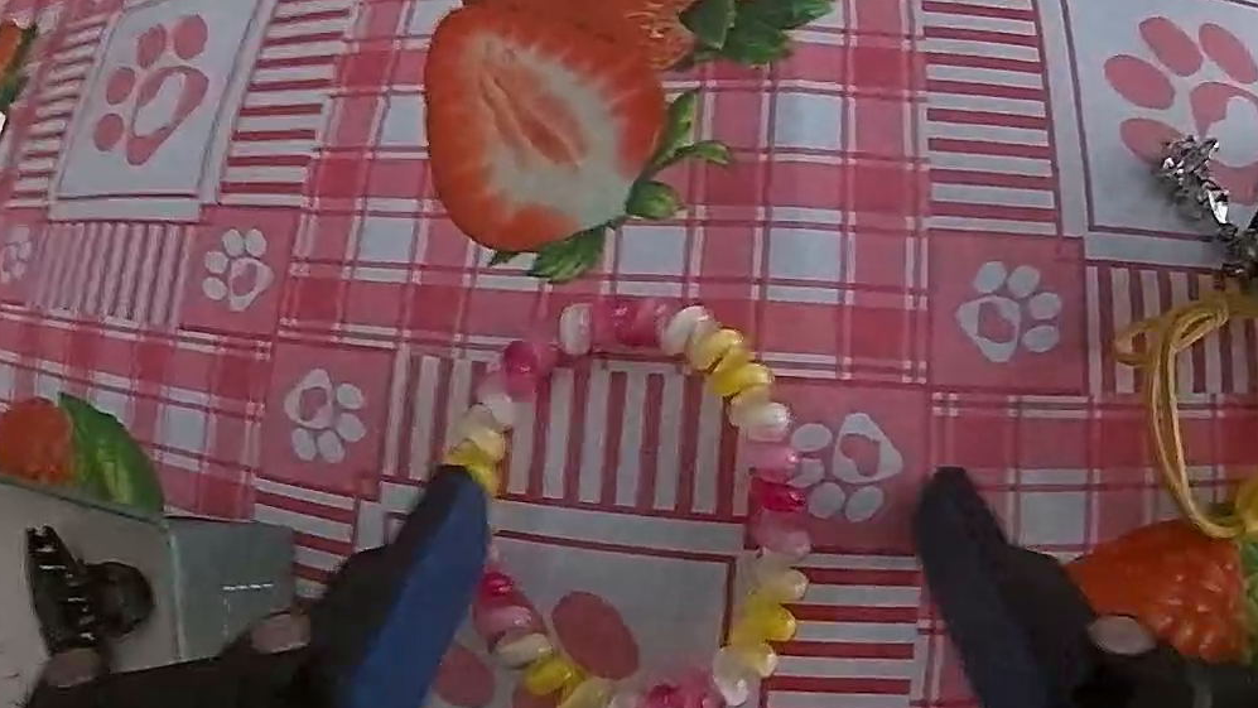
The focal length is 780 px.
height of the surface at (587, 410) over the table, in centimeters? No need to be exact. 0 cm
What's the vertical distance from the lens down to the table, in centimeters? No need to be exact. 13 cm
